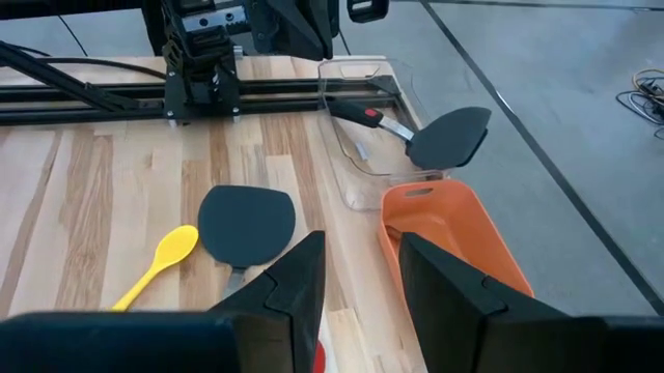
- the spot at (x=32, y=241) range from camera: 43 cm.
- the spot at (x=563, y=229) z-depth: 170 cm.
- the spot at (x=490, y=88) distance from viewpoint: 237 cm.
